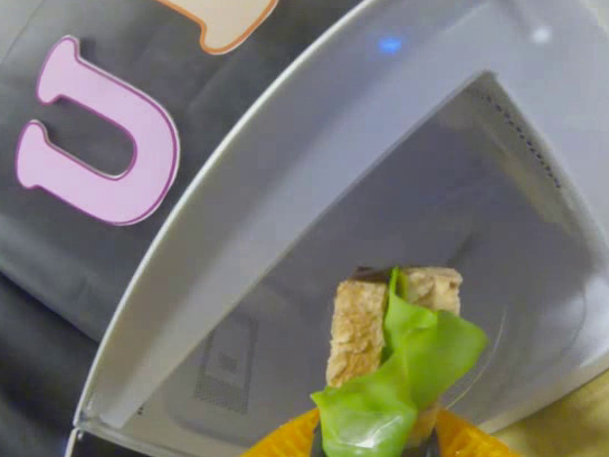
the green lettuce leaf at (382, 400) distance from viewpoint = 9 cm
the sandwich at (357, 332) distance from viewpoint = 11 cm
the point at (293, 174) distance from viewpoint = 9 cm
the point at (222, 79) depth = 40 cm
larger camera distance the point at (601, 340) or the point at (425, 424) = the point at (601, 340)
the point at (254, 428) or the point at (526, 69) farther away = the point at (254, 428)
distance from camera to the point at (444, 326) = 10 cm
